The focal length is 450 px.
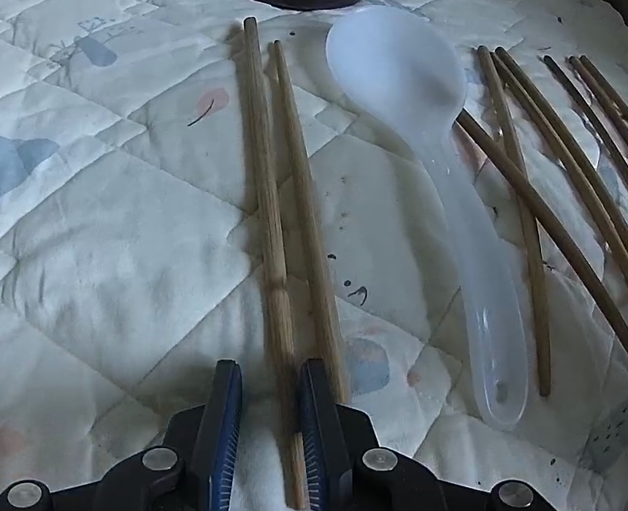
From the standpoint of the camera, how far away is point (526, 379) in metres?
0.144

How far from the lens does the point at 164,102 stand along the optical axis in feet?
0.610

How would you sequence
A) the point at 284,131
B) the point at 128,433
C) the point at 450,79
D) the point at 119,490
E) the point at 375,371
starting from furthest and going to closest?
the point at 450,79, the point at 284,131, the point at 375,371, the point at 128,433, the point at 119,490

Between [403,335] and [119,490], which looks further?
[403,335]

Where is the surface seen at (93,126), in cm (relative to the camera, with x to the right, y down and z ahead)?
(-9.4, -5.6, 17.0)

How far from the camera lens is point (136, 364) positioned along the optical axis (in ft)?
0.398

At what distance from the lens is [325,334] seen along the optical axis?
138mm

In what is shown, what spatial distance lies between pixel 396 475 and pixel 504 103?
0.745 ft

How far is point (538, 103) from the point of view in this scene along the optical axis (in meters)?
0.252

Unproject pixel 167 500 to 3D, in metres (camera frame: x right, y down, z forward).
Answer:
(-0.026, 0.044, 0.069)

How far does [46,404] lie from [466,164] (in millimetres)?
196

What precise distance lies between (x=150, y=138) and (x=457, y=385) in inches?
5.89

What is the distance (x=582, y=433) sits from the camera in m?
0.136

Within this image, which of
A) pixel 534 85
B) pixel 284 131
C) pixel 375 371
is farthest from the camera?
pixel 534 85

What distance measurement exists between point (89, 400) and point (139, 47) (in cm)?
18.3

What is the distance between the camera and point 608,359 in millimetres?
156

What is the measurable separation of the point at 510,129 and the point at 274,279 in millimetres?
161

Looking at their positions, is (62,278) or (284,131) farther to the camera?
(284,131)

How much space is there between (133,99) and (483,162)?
166 mm

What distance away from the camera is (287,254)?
0.501ft

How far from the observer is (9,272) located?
0.126 meters

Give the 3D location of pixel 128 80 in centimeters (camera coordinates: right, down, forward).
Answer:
(-8.7, -8.4, 19.1)

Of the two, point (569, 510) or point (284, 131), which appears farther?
point (284, 131)
